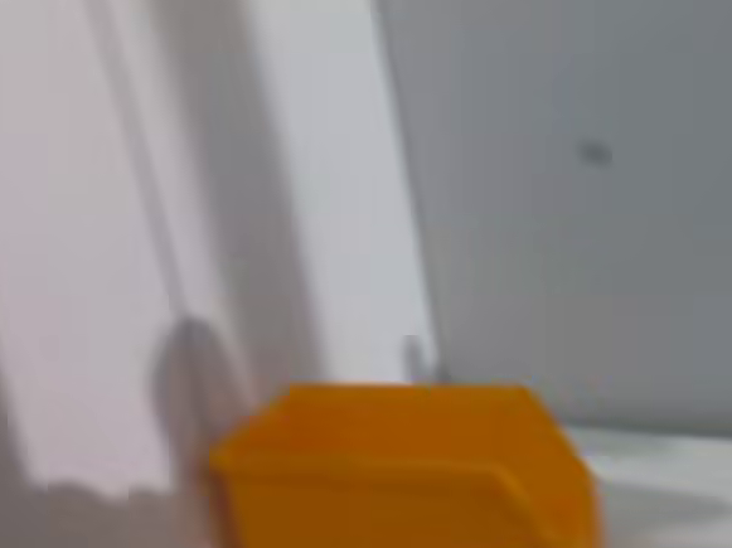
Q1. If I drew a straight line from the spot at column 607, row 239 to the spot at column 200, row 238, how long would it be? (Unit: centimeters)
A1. 44.0 cm

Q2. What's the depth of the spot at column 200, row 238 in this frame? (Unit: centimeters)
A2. 52.3 cm

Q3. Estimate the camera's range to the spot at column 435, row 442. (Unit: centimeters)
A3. 55.9 cm

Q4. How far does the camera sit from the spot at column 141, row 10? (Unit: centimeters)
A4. 48.8 cm

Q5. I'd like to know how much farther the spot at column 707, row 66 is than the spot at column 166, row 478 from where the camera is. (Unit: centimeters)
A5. 24.1 cm

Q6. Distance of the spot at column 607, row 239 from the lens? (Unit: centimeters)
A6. 78.0 cm

